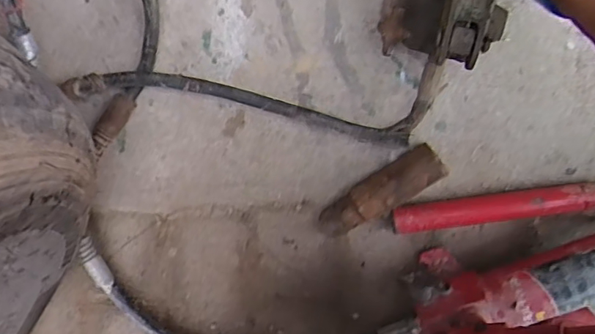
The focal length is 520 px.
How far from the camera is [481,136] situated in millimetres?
550

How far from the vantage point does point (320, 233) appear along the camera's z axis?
0.58 meters

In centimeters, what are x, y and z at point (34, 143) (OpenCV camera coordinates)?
(-14.1, -1.2, 27.9)

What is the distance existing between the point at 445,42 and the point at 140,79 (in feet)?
1.00

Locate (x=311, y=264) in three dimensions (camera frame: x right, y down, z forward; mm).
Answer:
(15, 110, 582)

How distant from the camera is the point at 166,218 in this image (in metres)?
0.60

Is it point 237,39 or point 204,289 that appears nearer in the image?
point 237,39

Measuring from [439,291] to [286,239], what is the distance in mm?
173

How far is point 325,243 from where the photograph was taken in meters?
0.58

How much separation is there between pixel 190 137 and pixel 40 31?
0.631 ft

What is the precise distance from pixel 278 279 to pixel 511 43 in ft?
1.15

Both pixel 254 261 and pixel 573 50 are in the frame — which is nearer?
pixel 573 50

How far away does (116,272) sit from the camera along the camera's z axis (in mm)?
605

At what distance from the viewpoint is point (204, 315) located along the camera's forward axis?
59.6cm

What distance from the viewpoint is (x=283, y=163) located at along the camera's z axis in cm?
57.4

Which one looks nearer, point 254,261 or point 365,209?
point 365,209

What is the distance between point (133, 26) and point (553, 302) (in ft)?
1.66

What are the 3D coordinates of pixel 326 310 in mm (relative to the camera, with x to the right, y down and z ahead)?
(32, 162, 582)

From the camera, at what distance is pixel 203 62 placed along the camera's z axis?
21.74 inches

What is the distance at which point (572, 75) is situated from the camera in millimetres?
529

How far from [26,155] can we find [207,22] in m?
0.31
